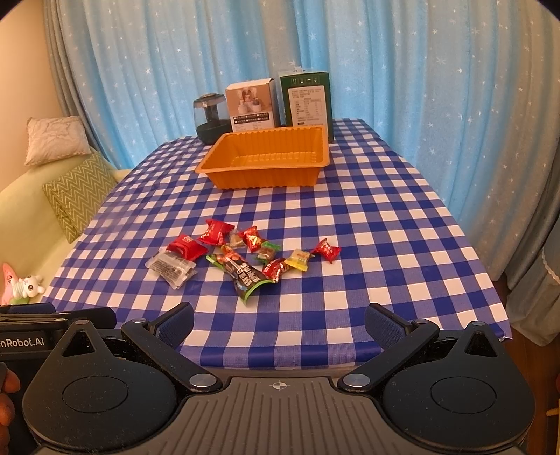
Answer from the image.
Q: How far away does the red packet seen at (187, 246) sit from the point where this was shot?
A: 0.394 m
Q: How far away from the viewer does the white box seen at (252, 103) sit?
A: 0.689 m
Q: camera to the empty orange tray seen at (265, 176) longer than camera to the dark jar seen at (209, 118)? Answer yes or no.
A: No
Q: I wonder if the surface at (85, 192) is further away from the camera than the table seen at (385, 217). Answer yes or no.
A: Yes
